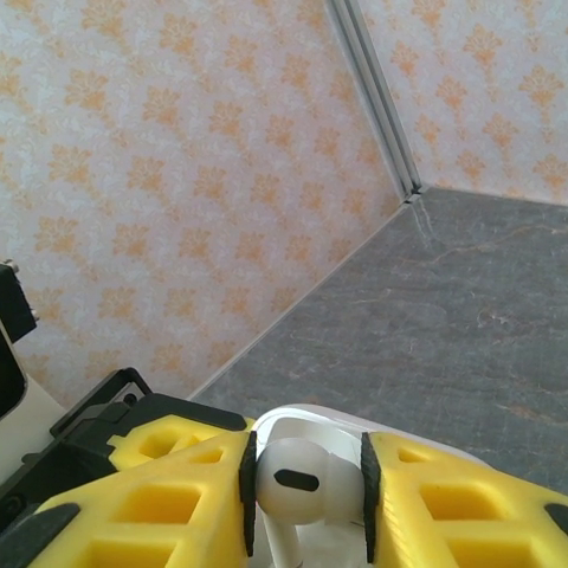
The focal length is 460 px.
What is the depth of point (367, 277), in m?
0.71
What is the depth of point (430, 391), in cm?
50.8
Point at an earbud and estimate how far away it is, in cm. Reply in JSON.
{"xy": [307, 485], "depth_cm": 9.3}
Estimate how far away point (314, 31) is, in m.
0.73
